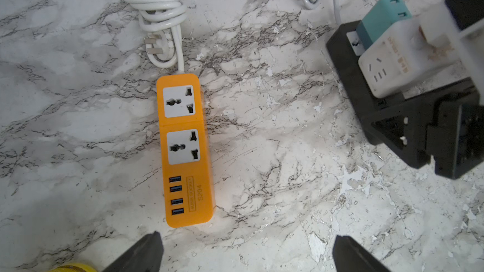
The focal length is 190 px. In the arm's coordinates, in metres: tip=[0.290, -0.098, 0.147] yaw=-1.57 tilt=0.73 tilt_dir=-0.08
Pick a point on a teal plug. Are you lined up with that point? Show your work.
Teal plug: pixel (381, 21)
Where the gripper would land, going straight down: (238, 213)
Offset right in the picture: about 0.153 m
Offset up in the picture: about 0.194 m
Picture right, in the arm's axes = (cos(yaw), sin(yaw)) = (cos(-1.57), sin(-1.57)) = (0.001, -1.000)
Picture up, in the arm's axes = (-sin(yaw), cos(yaw)) = (1.000, 0.001)
Move = offset right * picture right + offset up * picture up = 0.153 * (0.001, -1.000) + 0.194 * (1.000, 0.001) = (0.194, -0.153) m
Target = tip + move = (0.290, -0.098) + (0.194, -0.153) = (0.484, -0.251) m
Distance to move = sqrt(0.194^2 + (-0.153)^2) = 0.247 m
Lined up (within 0.02 m)? 0.247 >= 0.02, so no
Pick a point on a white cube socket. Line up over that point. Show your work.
White cube socket: pixel (395, 65)
Where the gripper would land, going straight down: (238, 213)
Offset right in the picture: about 0.153 m
Offset up in the picture: about 0.138 m
Picture right, in the arm's axes = (cos(yaw), sin(yaw)) = (cos(-1.57), sin(-1.57)) = (0.001, -1.000)
Picture up, in the arm's axes = (-sin(yaw), cos(yaw)) = (1.000, 0.001)
Move = offset right * picture right + offset up * picture up = 0.153 * (0.001, -1.000) + 0.138 * (1.000, 0.001) = (0.138, -0.153) m
Target = tip + move = (0.290, -0.098) + (0.138, -0.153) = (0.428, -0.251) m
Distance to move = sqrt(0.138^2 + (-0.153)^2) = 0.206 m
Already lined up (within 0.02 m)? 0.206 >= 0.02, so no
